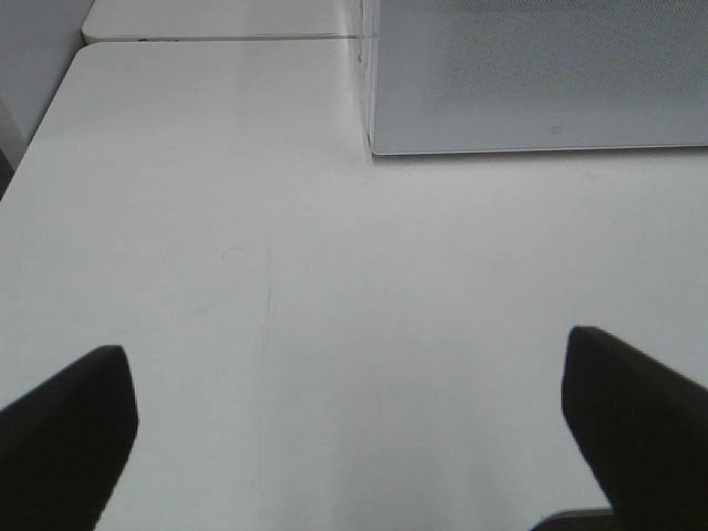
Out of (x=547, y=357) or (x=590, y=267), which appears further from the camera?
(x=590, y=267)

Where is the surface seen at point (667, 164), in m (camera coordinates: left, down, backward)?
(-0.314, -0.077, -0.548)

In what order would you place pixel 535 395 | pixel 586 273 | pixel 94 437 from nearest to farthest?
pixel 94 437
pixel 535 395
pixel 586 273

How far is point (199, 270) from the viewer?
0.464 meters

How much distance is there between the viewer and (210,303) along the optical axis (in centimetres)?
44.2

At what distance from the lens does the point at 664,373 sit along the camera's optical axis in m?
0.097

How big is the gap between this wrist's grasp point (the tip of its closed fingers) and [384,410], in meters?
0.277

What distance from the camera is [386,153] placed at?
535mm

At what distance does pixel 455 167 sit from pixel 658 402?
1.547 ft

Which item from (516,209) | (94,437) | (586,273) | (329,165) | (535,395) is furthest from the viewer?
(329,165)

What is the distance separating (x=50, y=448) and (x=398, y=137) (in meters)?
0.458

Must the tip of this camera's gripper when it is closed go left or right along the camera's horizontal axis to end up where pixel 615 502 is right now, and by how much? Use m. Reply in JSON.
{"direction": "right", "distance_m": 0.050}

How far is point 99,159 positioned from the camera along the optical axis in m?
0.556

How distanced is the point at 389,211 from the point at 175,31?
419 millimetres

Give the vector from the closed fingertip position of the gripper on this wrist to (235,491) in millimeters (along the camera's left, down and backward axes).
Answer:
(74, 127, -228)

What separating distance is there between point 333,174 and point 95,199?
226mm

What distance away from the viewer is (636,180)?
53.3 centimetres

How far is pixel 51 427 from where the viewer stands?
9.0 cm

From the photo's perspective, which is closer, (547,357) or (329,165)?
(547,357)

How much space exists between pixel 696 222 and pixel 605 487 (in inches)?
18.66

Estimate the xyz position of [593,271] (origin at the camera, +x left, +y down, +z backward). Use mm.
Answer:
(-203, 25, -463)

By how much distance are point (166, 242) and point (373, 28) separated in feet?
0.838

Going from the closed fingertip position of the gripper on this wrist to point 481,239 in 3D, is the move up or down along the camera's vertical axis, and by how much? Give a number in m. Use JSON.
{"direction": "up", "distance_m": 0.033}

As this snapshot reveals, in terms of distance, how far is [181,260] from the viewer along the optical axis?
18.54 inches

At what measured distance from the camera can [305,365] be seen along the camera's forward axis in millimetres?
406

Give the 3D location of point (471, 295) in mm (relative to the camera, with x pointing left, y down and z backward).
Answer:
(-98, 45, -447)

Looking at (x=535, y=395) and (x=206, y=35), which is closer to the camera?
(x=535, y=395)
